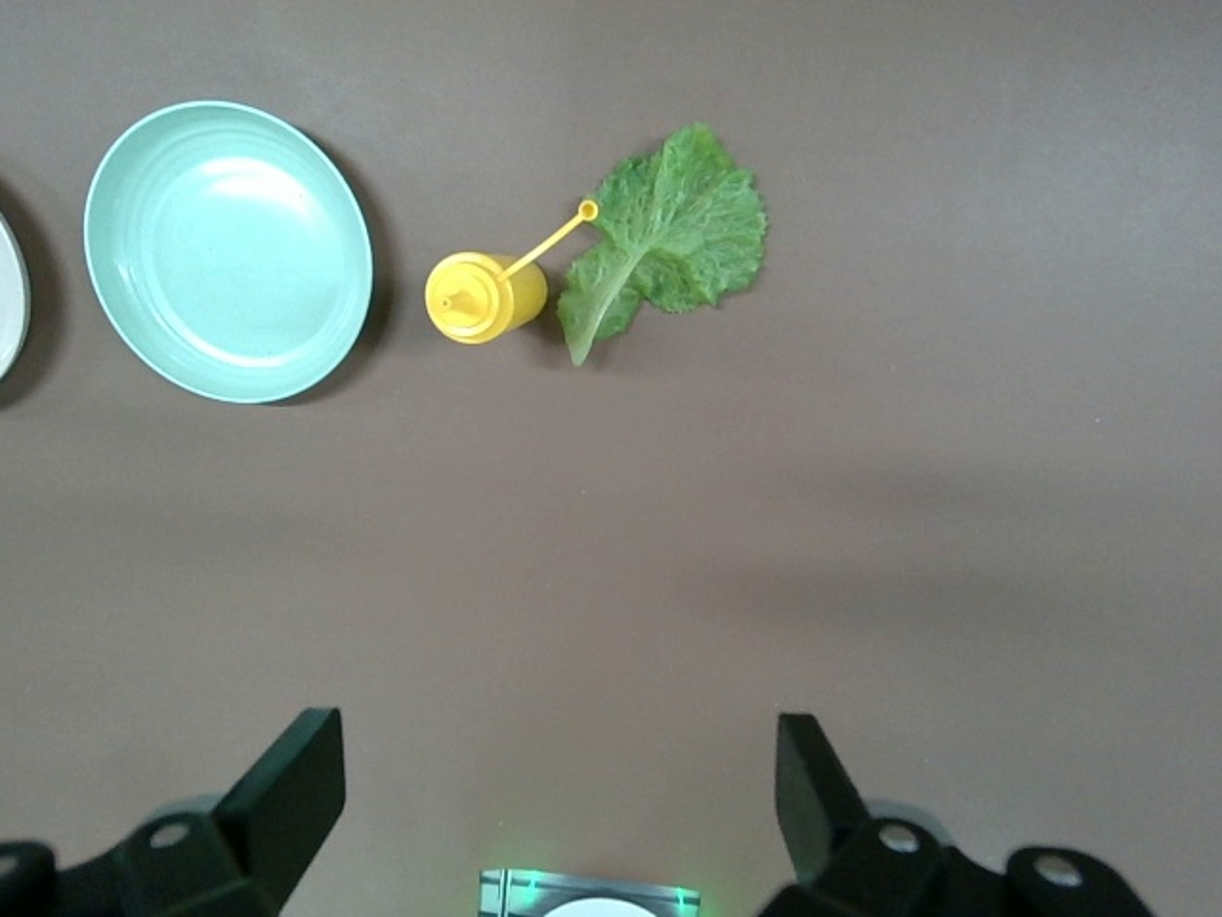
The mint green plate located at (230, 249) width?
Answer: 19.9cm.
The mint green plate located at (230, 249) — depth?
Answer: 52.0cm.
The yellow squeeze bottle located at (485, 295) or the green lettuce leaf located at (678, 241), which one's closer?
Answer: The yellow squeeze bottle.
